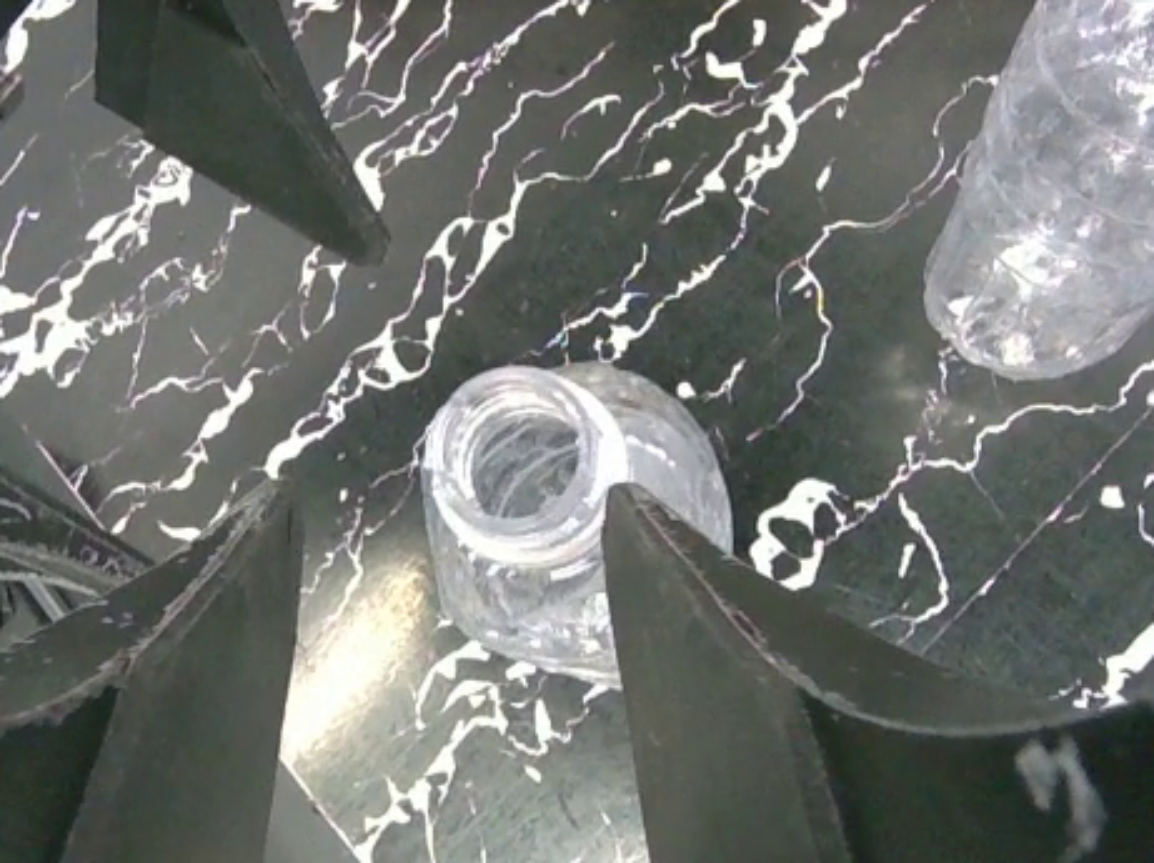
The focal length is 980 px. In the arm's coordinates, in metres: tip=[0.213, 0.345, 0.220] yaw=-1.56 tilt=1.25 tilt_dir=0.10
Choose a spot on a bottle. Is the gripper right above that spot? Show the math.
Bottle: at (1105, 168)
Going straight down, the gripper lands at: (618, 641)
Error right in the picture ~ 0.126 m
Error up in the picture ~ 0.078 m
Picture right, in the arm's axes = (cos(yaw), sin(yaw)) = (cos(-1.56), sin(-1.56)) = (0.011, -1.000)
Picture up, in the arm's axes = (-sin(yaw), cos(yaw)) = (1.000, 0.011)
Move = error right * picture right + error up * picture up = 0.126 * (0.011, -1.000) + 0.078 * (1.000, 0.011) = (0.079, -0.125) m
Target = tip + move = (0.213, 0.345) + (0.079, -0.125) = (0.292, 0.220) m
Length of the move = sqrt(0.079**2 + (-0.125)**2) = 0.148 m
Lined up (within 0.02 m)? 0.148 >= 0.02, so no
